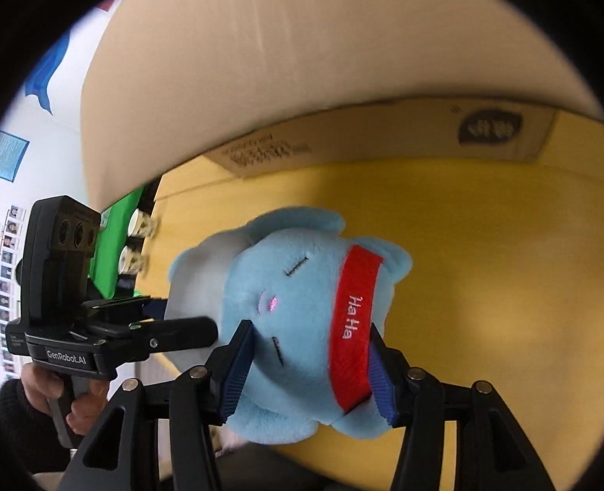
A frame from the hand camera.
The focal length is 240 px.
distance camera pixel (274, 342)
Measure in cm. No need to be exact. ~11 cm
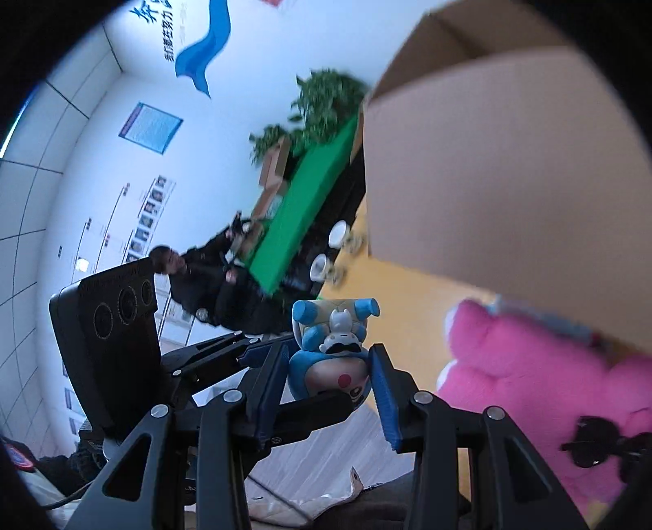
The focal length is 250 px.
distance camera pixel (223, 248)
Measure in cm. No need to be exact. ~149 cm
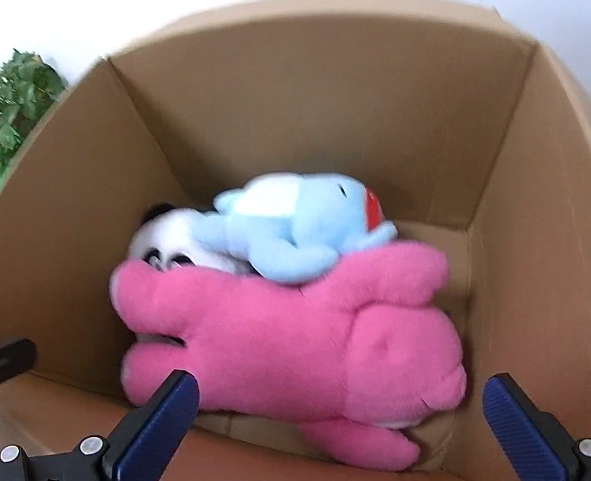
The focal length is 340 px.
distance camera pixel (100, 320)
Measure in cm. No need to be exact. ~34 cm
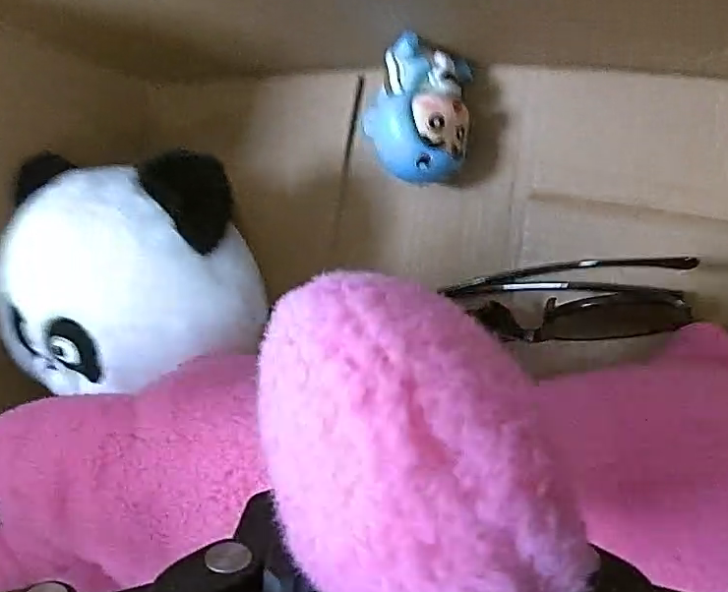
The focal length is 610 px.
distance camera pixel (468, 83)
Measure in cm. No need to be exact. ~25 cm
